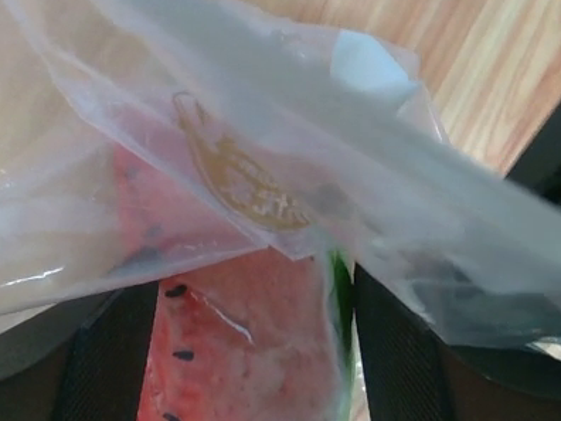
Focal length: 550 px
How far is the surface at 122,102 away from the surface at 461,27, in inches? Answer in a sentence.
The vector from the surface at 122,102 to the surface at 461,27 has a length of 4.4in.
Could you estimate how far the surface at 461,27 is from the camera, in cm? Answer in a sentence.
Measured from the camera, the surface at 461,27 is 18.0cm away.
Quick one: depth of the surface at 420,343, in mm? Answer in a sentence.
From where the picture was taken, the surface at 420,343 is about 91mm away.
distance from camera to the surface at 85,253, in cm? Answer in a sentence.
The z-distance from the camera to the surface at 85,253 is 16.3cm.
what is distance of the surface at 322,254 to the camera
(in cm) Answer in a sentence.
The distance between the lens and the surface at 322,254 is 14.4cm.
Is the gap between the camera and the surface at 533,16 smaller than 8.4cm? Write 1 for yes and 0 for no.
0
